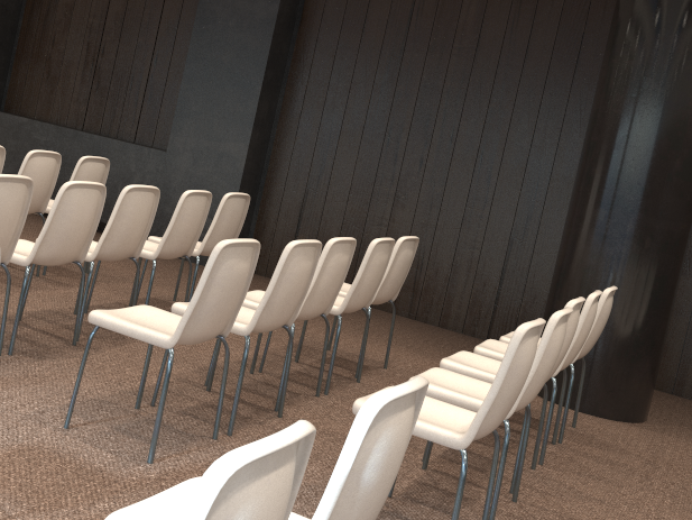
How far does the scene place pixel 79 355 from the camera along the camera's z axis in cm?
505

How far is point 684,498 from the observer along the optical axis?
518 centimetres

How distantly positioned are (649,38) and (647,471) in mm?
2705

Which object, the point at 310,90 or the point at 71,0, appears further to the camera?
the point at 71,0

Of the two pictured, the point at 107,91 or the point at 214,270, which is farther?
the point at 107,91

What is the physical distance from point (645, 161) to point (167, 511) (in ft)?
16.2

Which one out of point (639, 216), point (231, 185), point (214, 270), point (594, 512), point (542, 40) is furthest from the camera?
point (231, 185)

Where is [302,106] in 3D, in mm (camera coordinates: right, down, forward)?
(-409, -1440, 9128)

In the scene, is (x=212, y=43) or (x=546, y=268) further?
(x=212, y=43)

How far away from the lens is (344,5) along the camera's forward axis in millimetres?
8954

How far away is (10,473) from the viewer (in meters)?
3.37

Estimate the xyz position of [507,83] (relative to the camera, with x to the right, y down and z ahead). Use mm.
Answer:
(1381, -1514, 8475)

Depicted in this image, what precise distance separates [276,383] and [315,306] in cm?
67

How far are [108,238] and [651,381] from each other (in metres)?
3.68

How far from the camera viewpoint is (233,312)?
417 centimetres

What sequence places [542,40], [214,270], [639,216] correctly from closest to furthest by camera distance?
[214,270] < [639,216] < [542,40]

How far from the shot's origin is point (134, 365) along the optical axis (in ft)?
16.8

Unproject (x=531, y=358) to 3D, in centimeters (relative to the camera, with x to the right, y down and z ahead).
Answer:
(63, 34, 350)

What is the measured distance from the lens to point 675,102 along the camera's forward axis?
638 cm

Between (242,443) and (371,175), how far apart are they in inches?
193

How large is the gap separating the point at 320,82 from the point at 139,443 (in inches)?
222

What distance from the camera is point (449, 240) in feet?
28.5

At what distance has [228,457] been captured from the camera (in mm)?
1366
